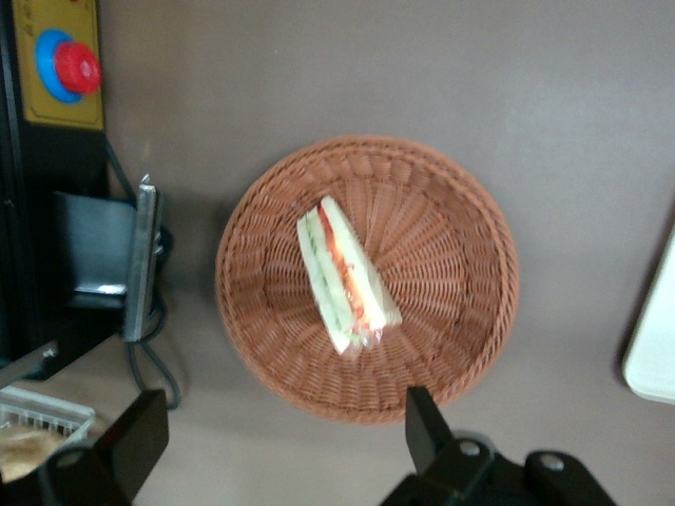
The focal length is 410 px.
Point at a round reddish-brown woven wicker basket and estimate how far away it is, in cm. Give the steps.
Location: (435, 234)
Edge pixels: (216, 279), (517, 279)
Size in the image = 517 − 216 = 301 px
True size ≈ 28.9 cm
Depth = focal length × true size / size in the image = 410 × 28.9 / 301 = 39.4 cm
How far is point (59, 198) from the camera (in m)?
0.372
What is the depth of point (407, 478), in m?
0.086
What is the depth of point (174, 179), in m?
0.442
